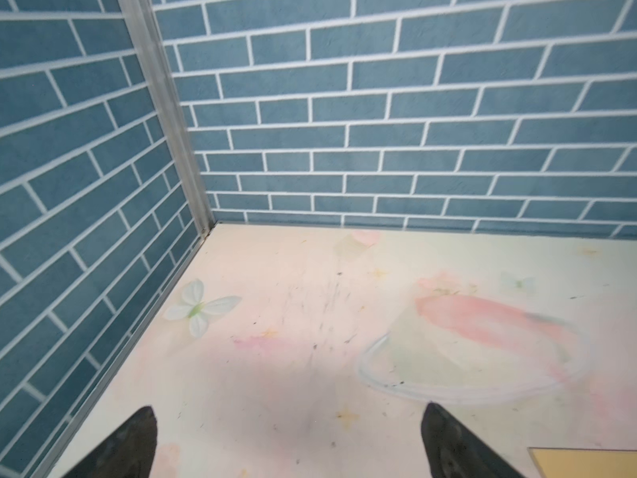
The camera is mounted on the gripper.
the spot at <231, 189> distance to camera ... 22.6 inches
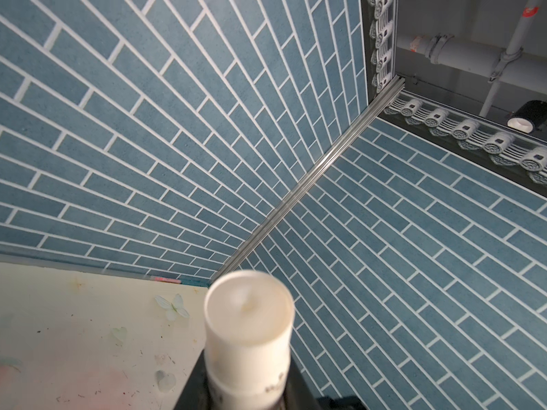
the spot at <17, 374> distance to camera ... 10.3 inches
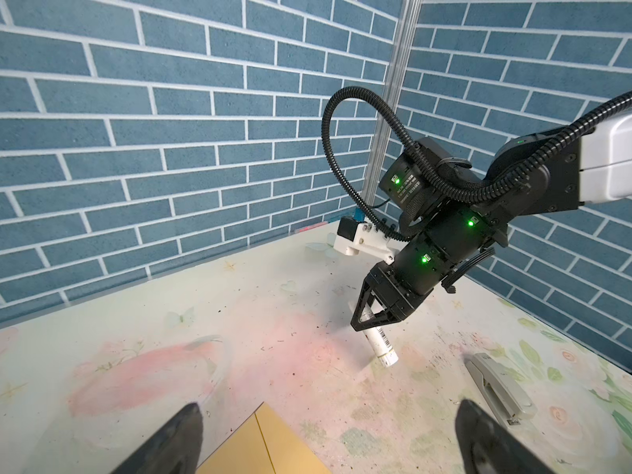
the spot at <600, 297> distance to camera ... 20.1 inches
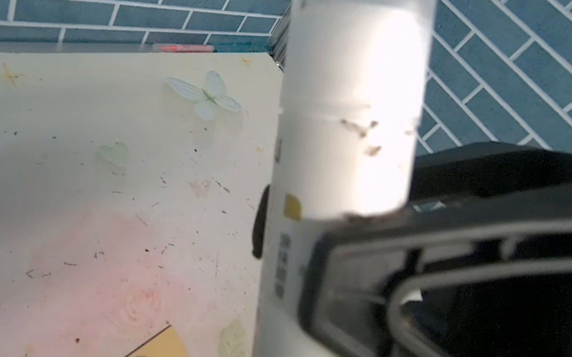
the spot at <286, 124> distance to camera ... 2.8 inches
